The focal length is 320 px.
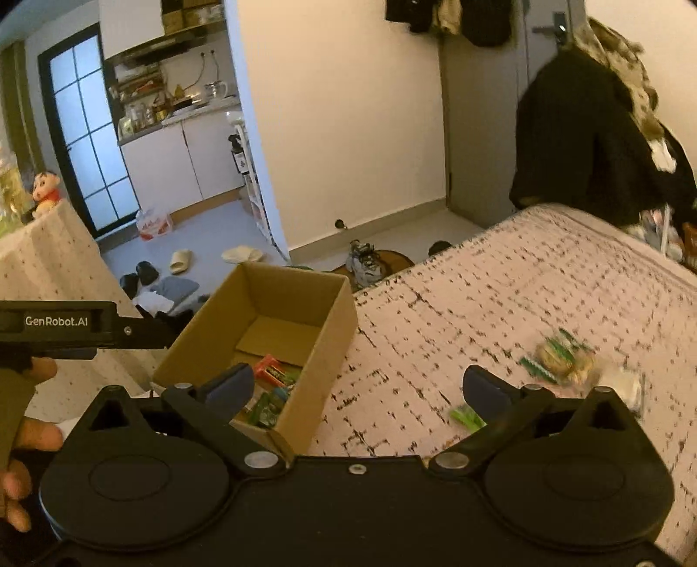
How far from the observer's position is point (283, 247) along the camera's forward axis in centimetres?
144.6

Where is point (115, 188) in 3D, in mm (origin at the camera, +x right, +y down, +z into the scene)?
(-2083, -851, 2136)

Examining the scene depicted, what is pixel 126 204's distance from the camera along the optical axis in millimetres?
2246

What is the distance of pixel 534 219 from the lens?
0.576 meters

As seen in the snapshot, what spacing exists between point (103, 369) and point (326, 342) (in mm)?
482

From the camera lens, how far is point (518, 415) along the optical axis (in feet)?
0.229

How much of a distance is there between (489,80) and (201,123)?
6.150ft

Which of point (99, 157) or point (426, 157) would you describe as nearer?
point (426, 157)

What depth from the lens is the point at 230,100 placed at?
202.0 cm

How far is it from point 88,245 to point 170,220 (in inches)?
66.95

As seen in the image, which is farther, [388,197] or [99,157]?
[99,157]

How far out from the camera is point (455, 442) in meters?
0.284

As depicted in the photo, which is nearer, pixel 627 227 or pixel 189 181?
pixel 627 227

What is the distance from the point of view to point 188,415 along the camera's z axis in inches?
2.69

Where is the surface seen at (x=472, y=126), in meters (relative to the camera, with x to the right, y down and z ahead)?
(0.538, -0.754, 1.325)

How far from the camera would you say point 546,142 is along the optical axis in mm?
577

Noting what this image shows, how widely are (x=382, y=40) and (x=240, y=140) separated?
0.795 m
